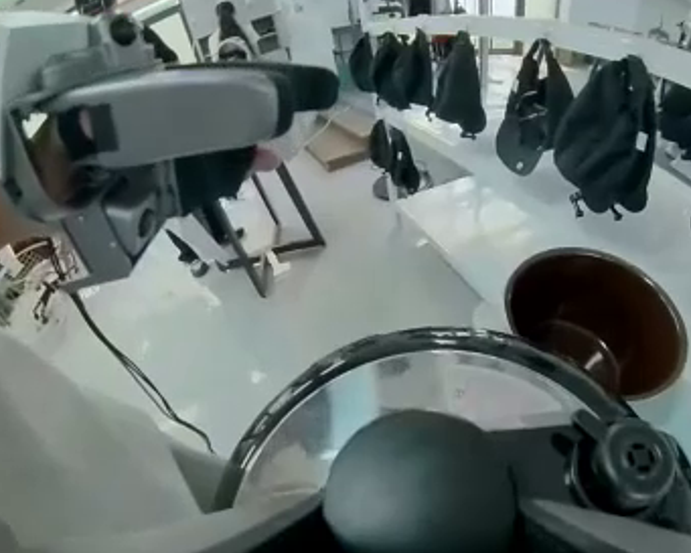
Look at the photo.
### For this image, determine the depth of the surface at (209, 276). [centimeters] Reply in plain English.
From where the picture was taken, the surface at (209, 276) is about 191.6 centimeters away.

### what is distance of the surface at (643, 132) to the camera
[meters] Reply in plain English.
Looking through the camera, the surface at (643, 132) is about 0.317 meters away.

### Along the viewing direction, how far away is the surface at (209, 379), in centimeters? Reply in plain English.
The surface at (209, 379) lies at roughly 137.0 centimeters from the camera.

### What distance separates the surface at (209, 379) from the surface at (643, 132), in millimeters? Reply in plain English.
Going straight from the surface at (209, 379) to the surface at (643, 132) covers 1649 millimeters.

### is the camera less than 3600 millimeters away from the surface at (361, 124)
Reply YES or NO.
YES.

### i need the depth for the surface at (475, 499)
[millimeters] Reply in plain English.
Relative to the camera, the surface at (475, 499) sits at a depth of 65 millimeters.

